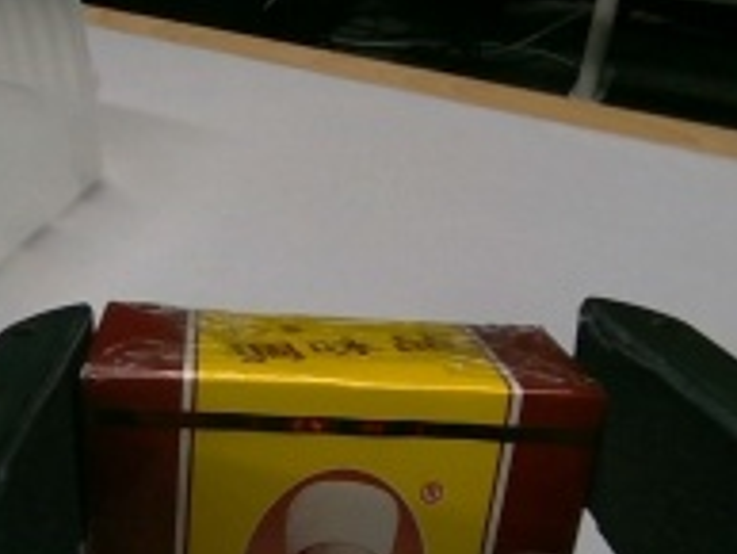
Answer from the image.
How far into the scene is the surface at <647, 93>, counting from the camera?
185.5 cm
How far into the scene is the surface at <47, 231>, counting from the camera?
36.0 cm
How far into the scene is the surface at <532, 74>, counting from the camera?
188.5 cm
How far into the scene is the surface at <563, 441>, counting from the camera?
9.1 cm
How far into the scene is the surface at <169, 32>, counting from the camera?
52.1 cm
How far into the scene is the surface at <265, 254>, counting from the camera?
35.7 cm
